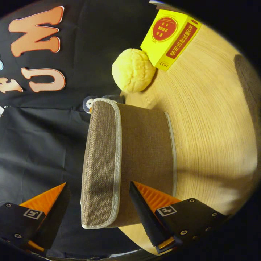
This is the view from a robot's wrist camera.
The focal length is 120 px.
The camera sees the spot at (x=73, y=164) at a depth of 81.0cm.
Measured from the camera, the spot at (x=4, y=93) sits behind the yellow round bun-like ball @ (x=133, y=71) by 27.3cm.
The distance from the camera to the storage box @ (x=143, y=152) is 19.7cm.
